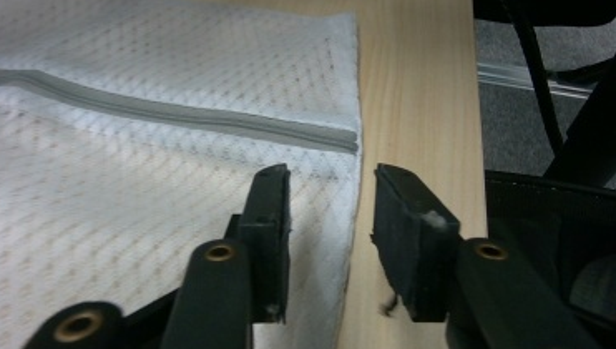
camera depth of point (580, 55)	152.9 centimetres
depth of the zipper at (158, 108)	15.9 centimetres
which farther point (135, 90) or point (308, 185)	point (135, 90)
